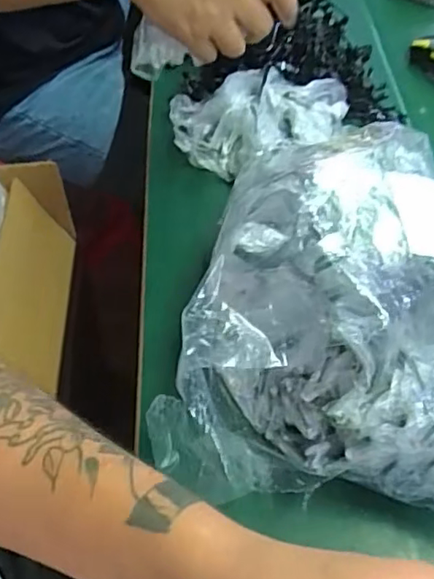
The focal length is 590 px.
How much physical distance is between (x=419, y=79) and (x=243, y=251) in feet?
1.616

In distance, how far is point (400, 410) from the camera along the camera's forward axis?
14.31 inches

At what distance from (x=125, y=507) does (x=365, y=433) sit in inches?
7.07

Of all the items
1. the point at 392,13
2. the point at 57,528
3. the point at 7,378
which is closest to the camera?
the point at 57,528

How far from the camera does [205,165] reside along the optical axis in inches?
24.21

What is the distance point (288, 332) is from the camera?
41.8cm

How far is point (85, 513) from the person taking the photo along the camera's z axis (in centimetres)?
26.6

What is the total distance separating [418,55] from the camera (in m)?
0.724

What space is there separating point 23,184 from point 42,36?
0.218 metres

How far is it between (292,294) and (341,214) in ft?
0.205

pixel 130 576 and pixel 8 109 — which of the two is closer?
pixel 130 576

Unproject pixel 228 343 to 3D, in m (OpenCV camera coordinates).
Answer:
(0.007, 0.033, 0.365)

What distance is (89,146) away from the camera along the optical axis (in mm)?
881

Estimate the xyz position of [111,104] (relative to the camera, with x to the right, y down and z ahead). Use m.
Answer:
(-0.158, -0.278, 0.885)

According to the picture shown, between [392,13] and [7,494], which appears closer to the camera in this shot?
[7,494]

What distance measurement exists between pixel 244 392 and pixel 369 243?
144mm

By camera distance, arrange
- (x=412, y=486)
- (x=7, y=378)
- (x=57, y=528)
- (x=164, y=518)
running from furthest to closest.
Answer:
(x=412, y=486)
(x=7, y=378)
(x=57, y=528)
(x=164, y=518)

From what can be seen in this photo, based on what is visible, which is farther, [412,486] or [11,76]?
[11,76]

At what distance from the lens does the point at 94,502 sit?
0.866 feet

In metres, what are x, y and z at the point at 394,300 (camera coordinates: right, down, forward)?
(0.115, 0.007, 0.381)

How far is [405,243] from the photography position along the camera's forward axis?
0.380m

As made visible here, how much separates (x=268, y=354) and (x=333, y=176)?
0.135 metres

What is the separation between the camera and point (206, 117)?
2.037 ft
